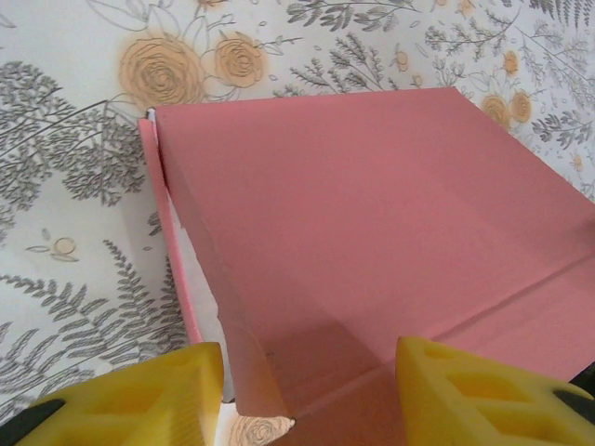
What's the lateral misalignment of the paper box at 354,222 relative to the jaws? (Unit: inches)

0.7 to the right

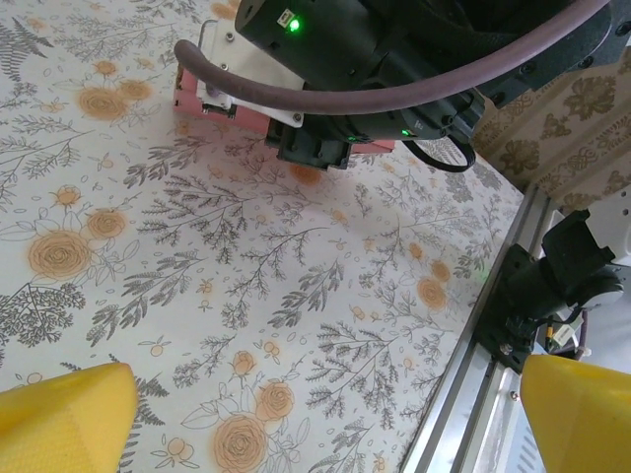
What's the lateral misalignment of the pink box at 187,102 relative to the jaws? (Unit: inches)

5.4 to the left

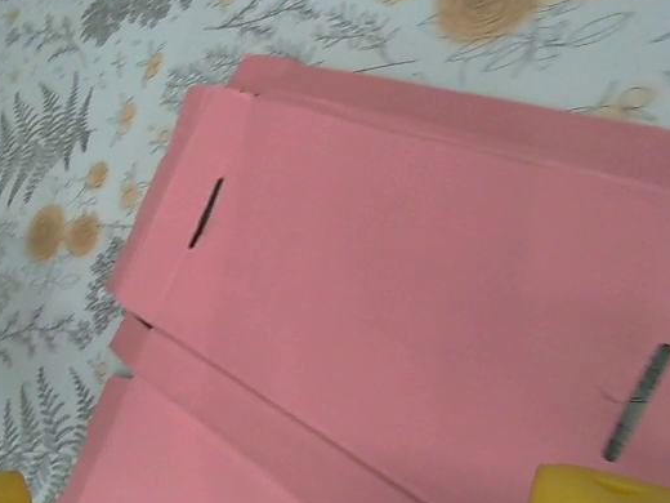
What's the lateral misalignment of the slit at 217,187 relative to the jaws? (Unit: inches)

1.1 to the left

